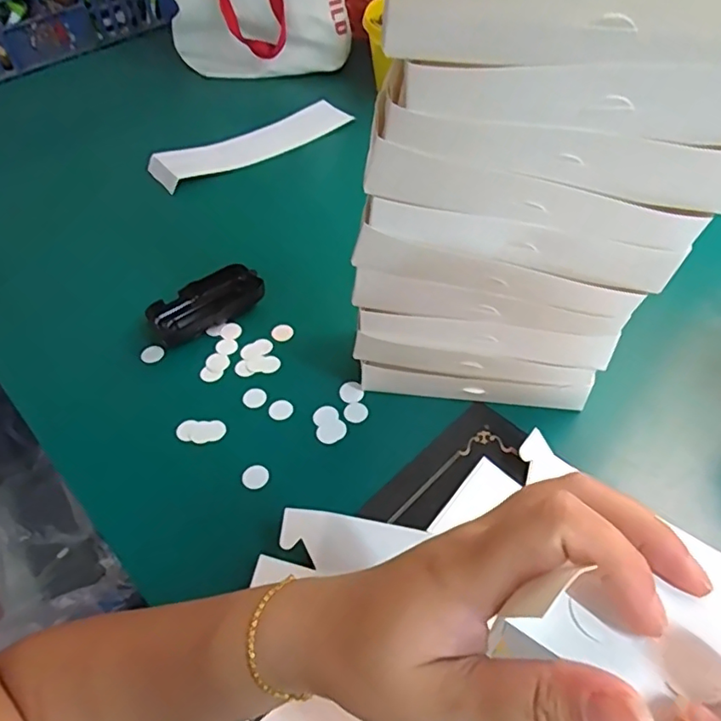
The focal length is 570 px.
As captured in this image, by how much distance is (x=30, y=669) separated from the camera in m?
0.300

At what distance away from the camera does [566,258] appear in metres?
0.344

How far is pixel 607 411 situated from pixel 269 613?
534 millimetres

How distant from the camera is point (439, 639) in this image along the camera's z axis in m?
0.186

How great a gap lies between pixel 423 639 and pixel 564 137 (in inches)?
9.13

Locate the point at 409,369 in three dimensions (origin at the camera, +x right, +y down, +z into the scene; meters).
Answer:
(0.040, 0.007, 0.465)

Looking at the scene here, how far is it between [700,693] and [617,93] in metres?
0.234

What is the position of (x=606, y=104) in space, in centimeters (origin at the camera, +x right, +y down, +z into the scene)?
(11.2, -11.7, 25.9)

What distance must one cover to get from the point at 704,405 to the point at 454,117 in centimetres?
46.9

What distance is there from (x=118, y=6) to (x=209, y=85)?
42.3 cm

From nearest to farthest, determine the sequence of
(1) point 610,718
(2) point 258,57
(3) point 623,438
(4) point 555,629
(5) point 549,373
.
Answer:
(1) point 610,718 → (4) point 555,629 → (5) point 549,373 → (3) point 623,438 → (2) point 258,57

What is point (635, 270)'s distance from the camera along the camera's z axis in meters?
0.342

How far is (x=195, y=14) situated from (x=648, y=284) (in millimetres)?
805

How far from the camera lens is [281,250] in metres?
0.848

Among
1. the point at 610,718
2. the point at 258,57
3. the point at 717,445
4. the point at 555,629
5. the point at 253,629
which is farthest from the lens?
the point at 258,57

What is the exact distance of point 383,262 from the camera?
1.234 feet

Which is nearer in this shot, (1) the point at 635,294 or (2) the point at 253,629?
(2) the point at 253,629

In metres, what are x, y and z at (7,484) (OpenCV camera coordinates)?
(-0.598, 0.209, 0.962)

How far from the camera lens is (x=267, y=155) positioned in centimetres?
74.4

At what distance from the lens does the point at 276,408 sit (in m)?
0.485

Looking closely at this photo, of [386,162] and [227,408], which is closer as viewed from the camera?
[386,162]

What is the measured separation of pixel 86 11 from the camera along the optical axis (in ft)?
3.611

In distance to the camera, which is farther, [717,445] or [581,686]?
[717,445]
